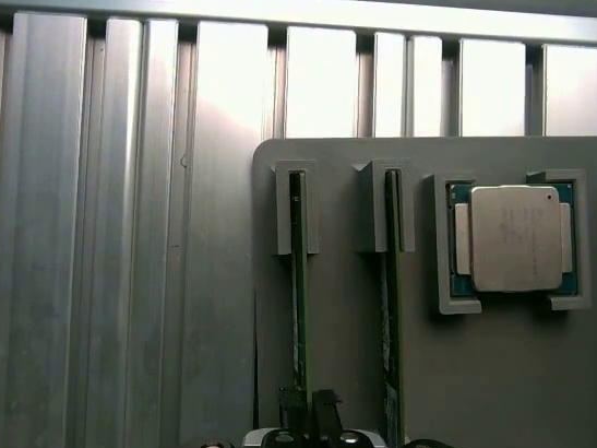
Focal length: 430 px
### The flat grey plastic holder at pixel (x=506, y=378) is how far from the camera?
183 mm

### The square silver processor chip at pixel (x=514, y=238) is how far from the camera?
174 mm

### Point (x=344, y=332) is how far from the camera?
179 mm

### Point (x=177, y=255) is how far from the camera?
185 mm

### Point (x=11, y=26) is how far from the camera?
189 mm

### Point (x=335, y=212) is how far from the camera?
183 mm

